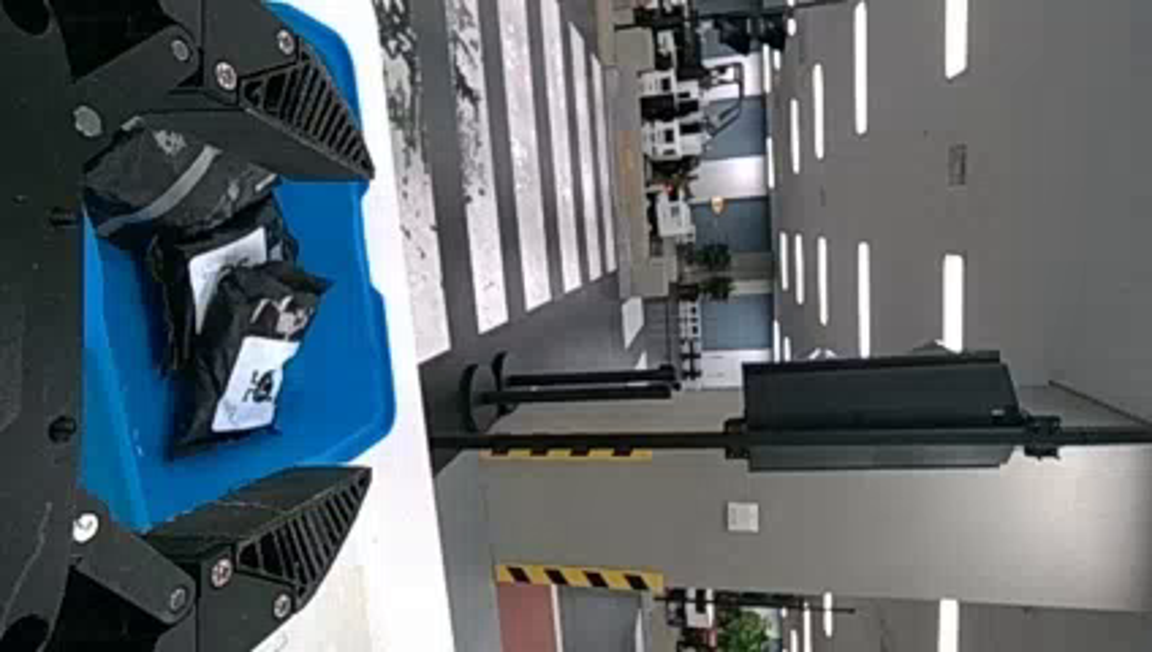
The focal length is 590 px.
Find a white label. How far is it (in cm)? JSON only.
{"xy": [245, 408], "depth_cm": 38.8}
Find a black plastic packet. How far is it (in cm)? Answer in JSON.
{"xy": [264, 302], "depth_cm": 37.2}
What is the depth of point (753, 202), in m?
11.484
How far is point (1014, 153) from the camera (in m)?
3.184
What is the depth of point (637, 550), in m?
2.619
